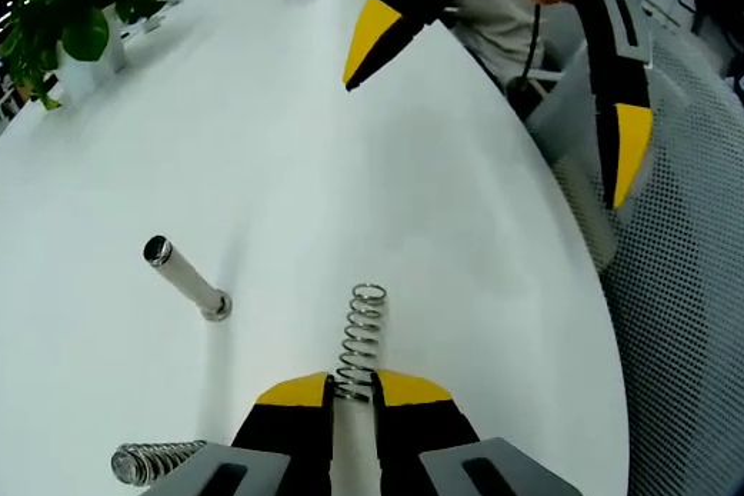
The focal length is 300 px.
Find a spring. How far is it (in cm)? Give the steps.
Pixel: (369, 296)
Endpoints: (342, 338), (379, 345)
Size in pixels = √((379 − 342)² + (345 − 338)²) = 38 px
Actual size ≈ 1.7 cm
Distance = focal length × actual size / size in pixels = 300 × 1.7 / 38 = 13.4 cm
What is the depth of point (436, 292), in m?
0.15
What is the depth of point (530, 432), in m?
0.10
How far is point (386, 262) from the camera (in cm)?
15.9
